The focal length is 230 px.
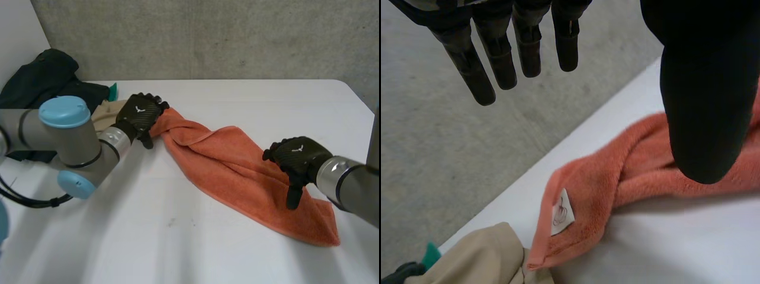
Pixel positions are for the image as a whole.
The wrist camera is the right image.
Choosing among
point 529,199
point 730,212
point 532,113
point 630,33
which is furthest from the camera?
point 630,33

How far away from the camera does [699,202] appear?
21.0 cm

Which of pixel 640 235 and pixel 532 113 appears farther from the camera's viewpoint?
pixel 532 113

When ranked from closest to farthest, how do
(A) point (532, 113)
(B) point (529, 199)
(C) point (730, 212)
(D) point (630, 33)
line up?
(C) point (730, 212) < (B) point (529, 199) < (A) point (532, 113) < (D) point (630, 33)

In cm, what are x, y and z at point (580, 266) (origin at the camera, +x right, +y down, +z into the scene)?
(0.9, 11.6, 21.8)

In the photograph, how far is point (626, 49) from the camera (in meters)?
0.757

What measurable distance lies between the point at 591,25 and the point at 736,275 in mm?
702

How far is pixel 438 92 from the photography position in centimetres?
50.6

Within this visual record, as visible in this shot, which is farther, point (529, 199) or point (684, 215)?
point (529, 199)

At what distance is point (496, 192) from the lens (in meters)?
0.564

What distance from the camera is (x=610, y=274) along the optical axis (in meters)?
0.195

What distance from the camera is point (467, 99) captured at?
1.753ft

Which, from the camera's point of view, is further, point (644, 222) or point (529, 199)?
point (529, 199)

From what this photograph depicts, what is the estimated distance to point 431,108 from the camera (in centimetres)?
49.9

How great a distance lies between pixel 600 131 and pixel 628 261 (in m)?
0.342

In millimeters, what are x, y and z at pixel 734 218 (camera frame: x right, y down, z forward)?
(127, 58, 179)

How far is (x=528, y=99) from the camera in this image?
60.2cm

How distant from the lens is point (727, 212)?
18.6 cm

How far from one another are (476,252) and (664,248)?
177mm

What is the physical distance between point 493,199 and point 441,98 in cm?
26.1

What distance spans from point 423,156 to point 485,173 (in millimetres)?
135

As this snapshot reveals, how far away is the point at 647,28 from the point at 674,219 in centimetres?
77.7

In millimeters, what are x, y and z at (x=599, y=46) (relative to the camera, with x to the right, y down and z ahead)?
(88, -298, 707)
